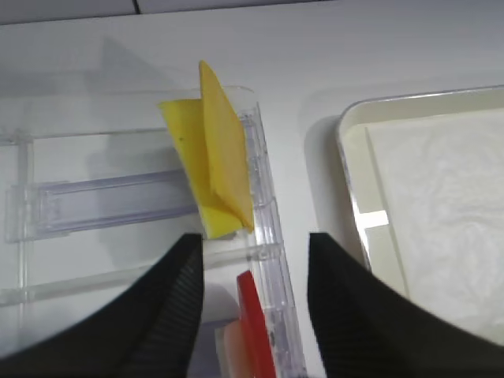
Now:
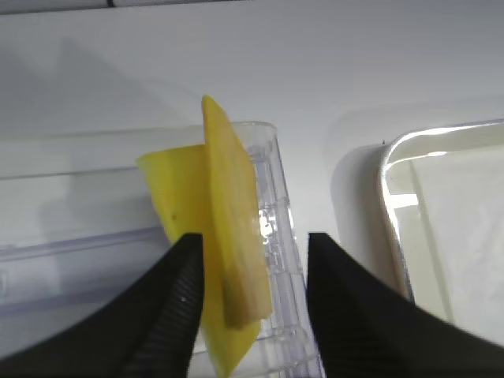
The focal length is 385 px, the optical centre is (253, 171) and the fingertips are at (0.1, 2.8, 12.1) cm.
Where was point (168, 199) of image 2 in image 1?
[177, 128]
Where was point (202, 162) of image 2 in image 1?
[199, 110]
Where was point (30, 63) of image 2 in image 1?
[80, 54]
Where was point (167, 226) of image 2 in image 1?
[177, 144]
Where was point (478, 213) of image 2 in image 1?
[421, 169]
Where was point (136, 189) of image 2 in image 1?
[155, 145]
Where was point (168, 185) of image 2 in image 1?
[177, 117]
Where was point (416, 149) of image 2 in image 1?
[366, 115]
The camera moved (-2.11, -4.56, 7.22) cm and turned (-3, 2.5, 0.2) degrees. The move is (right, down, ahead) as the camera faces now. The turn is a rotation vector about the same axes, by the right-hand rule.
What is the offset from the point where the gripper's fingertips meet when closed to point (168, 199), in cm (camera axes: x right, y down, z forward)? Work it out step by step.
Same point in image 1: (177, 128)
Lens distortion: small
Corrected for the turn = (177, 128) rotated by (3, -2.5, -0.2) degrees = (159, 107)
Parallax in y = 107 - 199 = -92 px
Pixels from centre = 107 - 171 = -64 px
Depth = (focal length * move down - pixels from centre * move ahead) / parallax = (385 * (-4.56) - (-64) * 7.22) / (-92) = (-1755.6 - (-462.08)) / (-92) = -1293.52 / (-92) = 14.1 cm
Right of the camera = (x - centre x) * depth / focal length = (168 - 253) * 14.1 / 385 = -3.1 cm
Down from the camera = (y - centre y) * depth / focal length = (199 - 171) * 14.1 / 385 = 1.0 cm
From the fingertips = (right, down, depth) - fingertips = (-3.1, 1.0, 14.1) - (0.1, 2.8, 12.1) = (-3.2, -1.8, 2.0) cm
Between the fingers? no
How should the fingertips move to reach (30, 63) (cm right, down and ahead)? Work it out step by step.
Same point in image 1: (80, 54)
Lens distortion: small
Corrected for the turn = (80, 54) rotated by (3, -2.5, -0.2) degrees = (56, 30)
Parallax in y = 30 - 63 = -33 px
Pixels from centre = 30 - 171 = -141 px
Depth = (focal length * move down - pixels from centre * move ahead) / parallax = (385 * (-4.56) - (-141) * 7.22) / (-33) = (-1755.6 - (-1018.02)) / (-33) = -737.58 / (-33) = 22.4 cm
Right of the camera ~ -12.8 cm
Down from the camera ~ -6.2 cm
From the fingertips = (right, down, depth) - fingertips = (-12.8, -6.2, 22.4) - (0.1, 2.8, 12.1) = (-12.9, -9.0, 10.3) cm
Between the fingers? no
